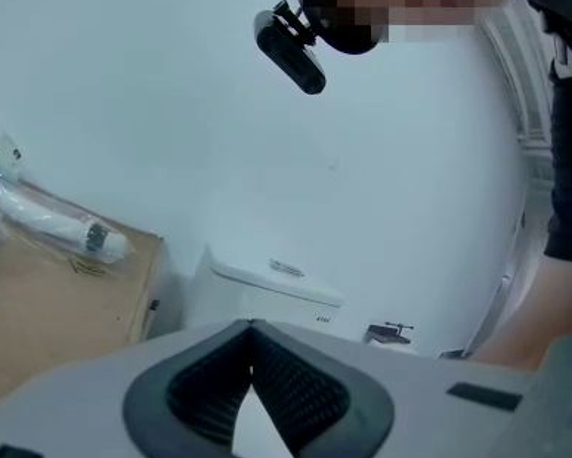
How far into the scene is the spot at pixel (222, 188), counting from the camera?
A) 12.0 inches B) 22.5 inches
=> B)
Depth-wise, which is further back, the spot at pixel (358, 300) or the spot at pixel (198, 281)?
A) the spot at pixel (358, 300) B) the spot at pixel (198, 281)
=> A)
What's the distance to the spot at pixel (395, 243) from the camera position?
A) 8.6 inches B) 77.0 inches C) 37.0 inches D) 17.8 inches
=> C)
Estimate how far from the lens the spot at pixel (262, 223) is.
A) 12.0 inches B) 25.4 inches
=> B)
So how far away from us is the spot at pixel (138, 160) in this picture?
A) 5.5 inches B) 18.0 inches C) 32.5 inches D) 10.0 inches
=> B)
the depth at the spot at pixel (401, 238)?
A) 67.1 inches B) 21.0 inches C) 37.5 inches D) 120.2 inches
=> C)
